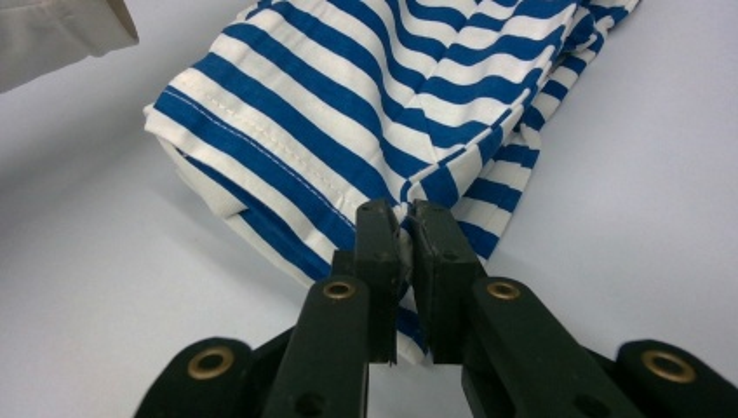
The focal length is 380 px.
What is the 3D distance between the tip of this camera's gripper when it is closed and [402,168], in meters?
0.02

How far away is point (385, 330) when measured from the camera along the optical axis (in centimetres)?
7.5

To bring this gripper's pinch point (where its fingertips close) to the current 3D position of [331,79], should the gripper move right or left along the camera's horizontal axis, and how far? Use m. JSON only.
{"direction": "left", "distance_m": 0.020}

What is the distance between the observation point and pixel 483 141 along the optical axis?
101mm

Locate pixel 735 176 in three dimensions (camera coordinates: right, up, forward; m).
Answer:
(0.115, 0.010, 0.118)

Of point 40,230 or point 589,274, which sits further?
point 40,230

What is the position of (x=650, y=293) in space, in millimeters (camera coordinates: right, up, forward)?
(79, -24, 105)

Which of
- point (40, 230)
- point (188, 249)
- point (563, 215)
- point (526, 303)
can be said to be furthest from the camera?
point (40, 230)

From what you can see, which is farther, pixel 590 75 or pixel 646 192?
pixel 590 75

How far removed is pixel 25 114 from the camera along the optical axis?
256 mm

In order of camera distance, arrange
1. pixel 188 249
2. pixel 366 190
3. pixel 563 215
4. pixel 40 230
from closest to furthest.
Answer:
pixel 366 190 → pixel 563 215 → pixel 188 249 → pixel 40 230

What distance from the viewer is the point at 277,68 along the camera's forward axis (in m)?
0.12

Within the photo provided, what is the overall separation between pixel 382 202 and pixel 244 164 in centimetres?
3.7

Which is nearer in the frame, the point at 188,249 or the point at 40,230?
the point at 188,249

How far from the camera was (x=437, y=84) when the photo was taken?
0.14m

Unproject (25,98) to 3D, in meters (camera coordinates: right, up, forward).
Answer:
(-0.246, 0.079, 0.269)

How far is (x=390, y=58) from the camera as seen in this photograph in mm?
144

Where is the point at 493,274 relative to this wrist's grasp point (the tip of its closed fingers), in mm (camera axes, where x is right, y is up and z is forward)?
(30, -14, 6)

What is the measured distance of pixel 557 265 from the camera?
11.5 centimetres

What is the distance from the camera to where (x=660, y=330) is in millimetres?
100

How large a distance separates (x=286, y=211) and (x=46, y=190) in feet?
0.61

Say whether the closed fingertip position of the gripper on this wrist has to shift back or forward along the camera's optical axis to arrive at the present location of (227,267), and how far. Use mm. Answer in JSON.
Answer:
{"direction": "forward", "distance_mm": 32}

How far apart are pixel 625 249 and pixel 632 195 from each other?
20 millimetres

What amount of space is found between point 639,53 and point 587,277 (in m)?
0.11

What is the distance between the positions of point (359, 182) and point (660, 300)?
89 mm

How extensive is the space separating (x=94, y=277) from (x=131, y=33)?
4.41 inches

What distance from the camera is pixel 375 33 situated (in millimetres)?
135
